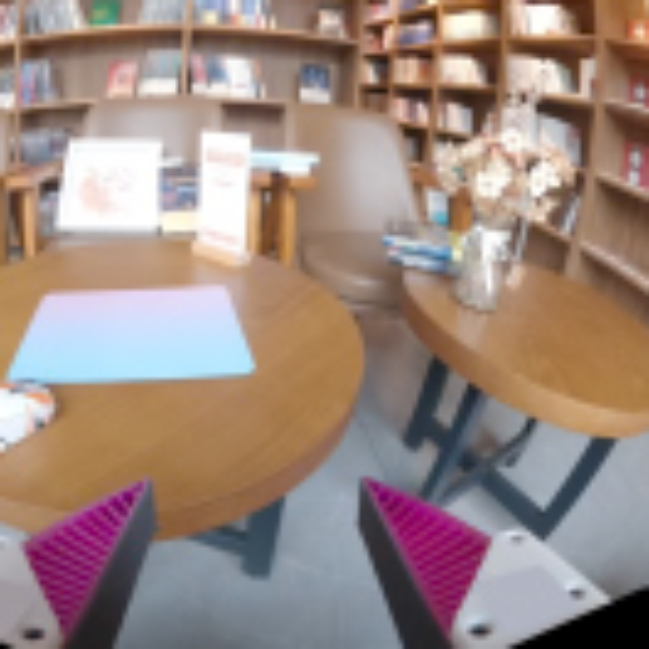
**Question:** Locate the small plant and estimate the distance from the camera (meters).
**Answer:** (484, 253), 0.63 m

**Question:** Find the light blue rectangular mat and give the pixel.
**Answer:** (135, 336)

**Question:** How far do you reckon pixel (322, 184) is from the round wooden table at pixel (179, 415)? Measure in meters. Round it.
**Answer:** ~1.08 m

